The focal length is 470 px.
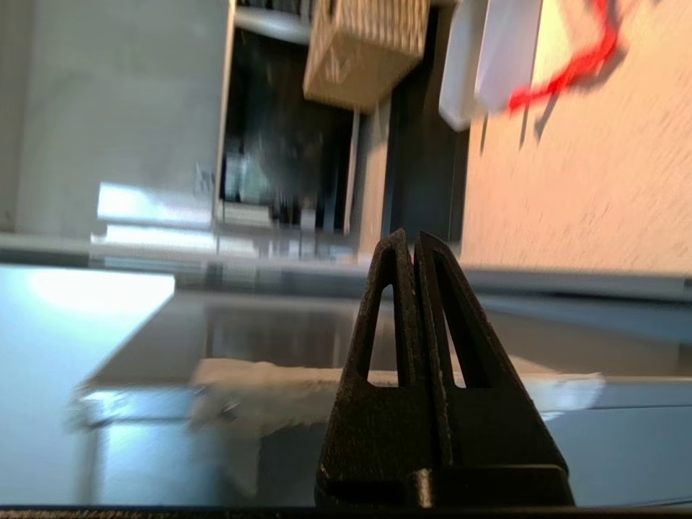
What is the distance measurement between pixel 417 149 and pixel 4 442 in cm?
70.3

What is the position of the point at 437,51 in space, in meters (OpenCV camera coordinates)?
(0.142, -0.323, 0.713)

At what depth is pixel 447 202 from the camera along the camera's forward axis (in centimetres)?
63.6

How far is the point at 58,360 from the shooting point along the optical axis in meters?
0.63

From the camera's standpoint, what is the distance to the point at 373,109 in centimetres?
100.1

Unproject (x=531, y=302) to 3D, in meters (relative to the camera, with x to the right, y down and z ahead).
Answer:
(0.343, 0.079, 0.845)

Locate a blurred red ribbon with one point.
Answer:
[569,68]

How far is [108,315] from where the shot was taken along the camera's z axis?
0.65 meters

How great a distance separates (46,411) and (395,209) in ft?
1.96

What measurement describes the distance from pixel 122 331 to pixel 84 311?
0.180 feet

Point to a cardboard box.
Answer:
[363,50]

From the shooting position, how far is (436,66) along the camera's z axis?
0.71 metres

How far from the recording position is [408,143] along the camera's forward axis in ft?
2.61

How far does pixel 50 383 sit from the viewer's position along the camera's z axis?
0.63 m

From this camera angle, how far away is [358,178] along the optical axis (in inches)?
43.25
